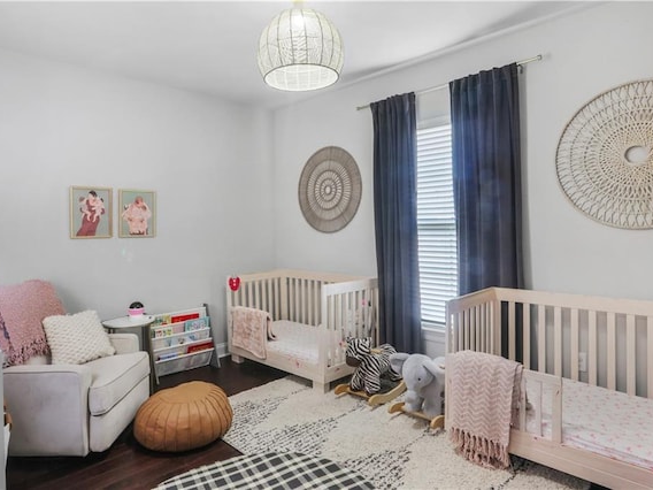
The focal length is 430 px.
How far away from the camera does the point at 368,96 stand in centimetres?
377

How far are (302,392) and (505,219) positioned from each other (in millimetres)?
1901

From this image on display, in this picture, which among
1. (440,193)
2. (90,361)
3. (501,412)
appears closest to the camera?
(501,412)

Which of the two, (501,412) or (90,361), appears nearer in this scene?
(501,412)

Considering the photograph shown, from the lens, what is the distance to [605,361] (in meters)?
2.59

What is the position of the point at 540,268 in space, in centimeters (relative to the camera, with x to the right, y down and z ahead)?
(141, 16, 285)

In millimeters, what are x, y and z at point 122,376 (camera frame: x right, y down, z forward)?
(-1220, 786, 2515)

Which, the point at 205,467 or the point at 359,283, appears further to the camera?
the point at 359,283

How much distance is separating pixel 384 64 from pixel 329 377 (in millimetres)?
2497

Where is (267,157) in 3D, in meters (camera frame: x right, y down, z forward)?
(-0.65, -0.96, 4.64)

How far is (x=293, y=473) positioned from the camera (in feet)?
7.10

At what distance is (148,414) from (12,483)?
26.8 inches

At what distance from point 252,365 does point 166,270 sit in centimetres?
117

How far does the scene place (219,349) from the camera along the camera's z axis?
166 inches

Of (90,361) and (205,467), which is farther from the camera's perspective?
(90,361)

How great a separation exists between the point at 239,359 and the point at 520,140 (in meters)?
2.97

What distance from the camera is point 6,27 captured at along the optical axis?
8.68 ft

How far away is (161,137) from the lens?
3796 mm

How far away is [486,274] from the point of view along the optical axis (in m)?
2.96

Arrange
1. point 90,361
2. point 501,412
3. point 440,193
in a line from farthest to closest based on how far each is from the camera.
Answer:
point 440,193
point 90,361
point 501,412

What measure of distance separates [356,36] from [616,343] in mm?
2528

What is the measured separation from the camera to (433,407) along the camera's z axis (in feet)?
8.68

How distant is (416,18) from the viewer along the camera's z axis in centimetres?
270
